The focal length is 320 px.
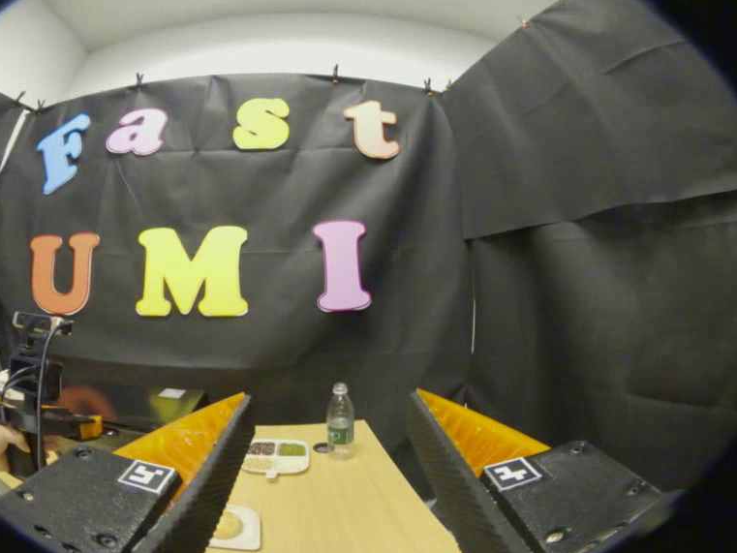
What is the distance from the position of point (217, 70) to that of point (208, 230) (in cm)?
87.8

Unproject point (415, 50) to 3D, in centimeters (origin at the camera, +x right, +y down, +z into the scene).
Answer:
(32.2, -137.7, 125.0)

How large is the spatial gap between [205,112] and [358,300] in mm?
985

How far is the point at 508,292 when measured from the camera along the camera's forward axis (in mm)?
885

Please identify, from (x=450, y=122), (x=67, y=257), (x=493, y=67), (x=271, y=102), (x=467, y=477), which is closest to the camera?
(x=467, y=477)

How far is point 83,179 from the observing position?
28.50 inches

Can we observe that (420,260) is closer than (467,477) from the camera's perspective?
No

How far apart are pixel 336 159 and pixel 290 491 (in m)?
1.11

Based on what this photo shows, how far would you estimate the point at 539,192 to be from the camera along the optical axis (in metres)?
0.75

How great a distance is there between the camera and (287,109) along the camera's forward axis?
1008 mm

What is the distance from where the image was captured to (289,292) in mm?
929

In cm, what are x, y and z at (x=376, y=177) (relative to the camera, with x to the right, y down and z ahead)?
(3.5, -39.2, 104.6)

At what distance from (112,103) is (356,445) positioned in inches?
65.86

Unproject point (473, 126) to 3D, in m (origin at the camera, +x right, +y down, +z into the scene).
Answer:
(0.410, -0.624, 0.989)

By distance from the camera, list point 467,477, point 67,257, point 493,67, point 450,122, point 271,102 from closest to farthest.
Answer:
point 467,477 < point 67,257 < point 493,67 < point 271,102 < point 450,122

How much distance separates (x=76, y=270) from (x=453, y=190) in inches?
55.50

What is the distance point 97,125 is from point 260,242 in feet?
3.09

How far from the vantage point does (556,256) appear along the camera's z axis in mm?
708

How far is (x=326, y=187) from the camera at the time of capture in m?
1.00

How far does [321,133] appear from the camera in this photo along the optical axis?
103.1 centimetres

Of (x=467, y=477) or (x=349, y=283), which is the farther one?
(x=349, y=283)

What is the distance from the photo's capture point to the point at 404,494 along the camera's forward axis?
1.591ft

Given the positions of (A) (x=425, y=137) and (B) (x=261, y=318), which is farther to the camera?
(A) (x=425, y=137)
